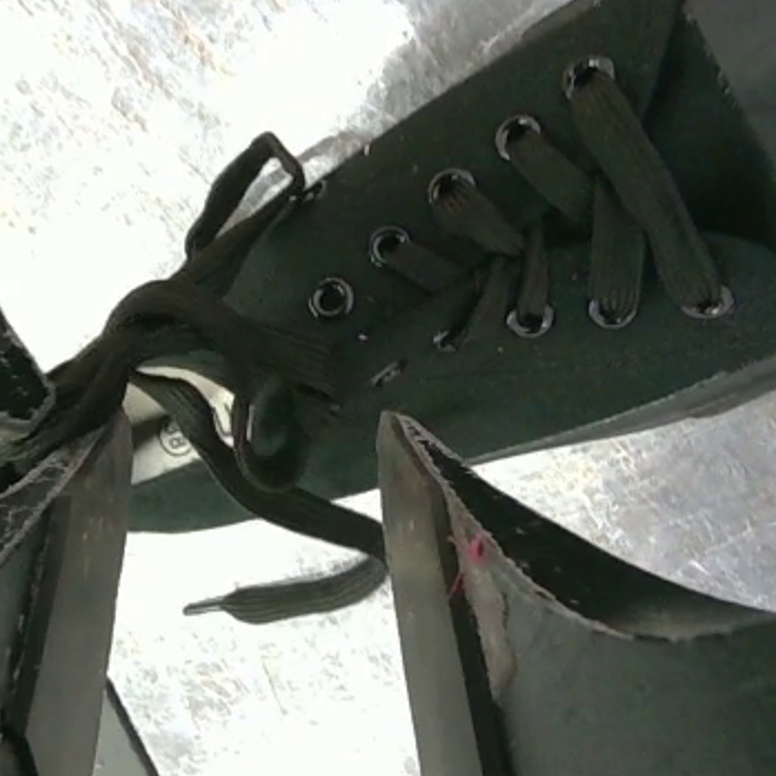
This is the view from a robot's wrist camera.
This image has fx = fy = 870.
- Report the distance the shoe near (x=710, y=181) lies ahead of the fingertips along the gripper's heading.
- 35 millimetres
- Does the end effector need a leftward or rightward shift to align with the shoe near (x=710, y=181)?
- right
